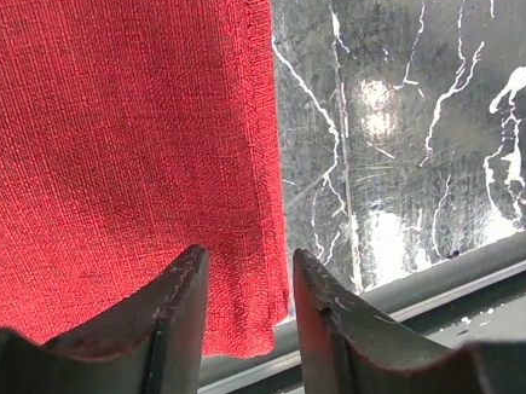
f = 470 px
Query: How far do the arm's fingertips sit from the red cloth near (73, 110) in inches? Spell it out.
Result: three inches
